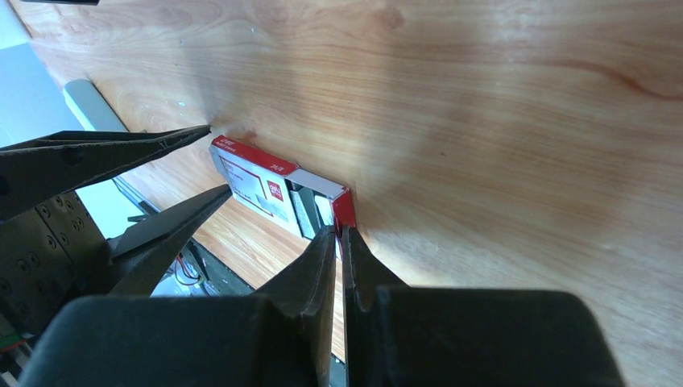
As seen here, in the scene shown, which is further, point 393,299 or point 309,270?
point 309,270

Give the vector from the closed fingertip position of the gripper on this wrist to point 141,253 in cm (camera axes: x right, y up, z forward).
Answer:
(-9.0, -1.2, 1.8)

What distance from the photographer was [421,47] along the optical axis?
0.087 meters

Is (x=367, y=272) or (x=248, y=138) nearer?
(x=367, y=272)

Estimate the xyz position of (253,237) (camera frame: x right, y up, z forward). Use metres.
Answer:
(-0.066, -0.036, 0.270)

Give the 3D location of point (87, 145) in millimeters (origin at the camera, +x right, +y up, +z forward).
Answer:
(-106, 19, 145)

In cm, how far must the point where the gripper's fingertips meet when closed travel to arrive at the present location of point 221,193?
9.0

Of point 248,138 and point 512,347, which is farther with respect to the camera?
point 248,138

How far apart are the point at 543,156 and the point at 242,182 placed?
0.150m

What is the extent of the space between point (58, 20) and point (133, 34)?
19.3 cm

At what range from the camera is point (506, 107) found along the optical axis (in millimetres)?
80

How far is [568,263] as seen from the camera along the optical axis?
9.1 cm

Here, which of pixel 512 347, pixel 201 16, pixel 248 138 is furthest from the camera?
pixel 248 138

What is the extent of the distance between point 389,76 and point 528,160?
43mm

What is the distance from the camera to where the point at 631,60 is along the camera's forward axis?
0.060 m

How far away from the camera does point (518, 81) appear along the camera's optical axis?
7.5cm

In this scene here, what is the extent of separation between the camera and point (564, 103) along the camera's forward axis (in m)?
0.071

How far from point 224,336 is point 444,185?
3.44 inches

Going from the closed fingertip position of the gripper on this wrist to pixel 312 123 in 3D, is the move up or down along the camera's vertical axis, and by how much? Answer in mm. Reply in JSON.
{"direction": "up", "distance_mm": 45}

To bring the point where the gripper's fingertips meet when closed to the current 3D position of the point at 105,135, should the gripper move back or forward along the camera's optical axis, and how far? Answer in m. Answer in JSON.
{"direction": "forward", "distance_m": 0.039}

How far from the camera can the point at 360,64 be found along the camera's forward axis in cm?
10.3

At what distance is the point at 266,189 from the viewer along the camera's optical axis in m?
0.174

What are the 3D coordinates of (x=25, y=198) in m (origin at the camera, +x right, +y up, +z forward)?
(-0.108, -0.002, 0.118)

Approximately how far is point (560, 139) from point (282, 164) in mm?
116

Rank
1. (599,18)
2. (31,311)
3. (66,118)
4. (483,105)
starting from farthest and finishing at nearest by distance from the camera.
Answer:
(66,118) > (31,311) > (483,105) > (599,18)

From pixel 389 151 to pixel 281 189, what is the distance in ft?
0.214

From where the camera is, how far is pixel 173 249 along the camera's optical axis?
179mm
